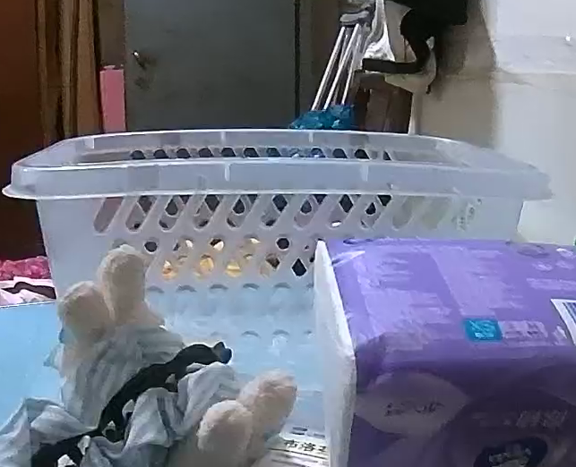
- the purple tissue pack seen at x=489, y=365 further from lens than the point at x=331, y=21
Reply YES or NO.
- NO.
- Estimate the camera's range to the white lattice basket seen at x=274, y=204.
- ~32.3 centimeters.
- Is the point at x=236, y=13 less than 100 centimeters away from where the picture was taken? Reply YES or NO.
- NO.
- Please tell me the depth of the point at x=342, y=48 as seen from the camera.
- ~211.6 centimeters.
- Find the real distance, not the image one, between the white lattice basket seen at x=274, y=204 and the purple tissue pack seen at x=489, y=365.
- ~14.7 centimeters.
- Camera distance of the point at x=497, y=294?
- ~23.9 centimeters.
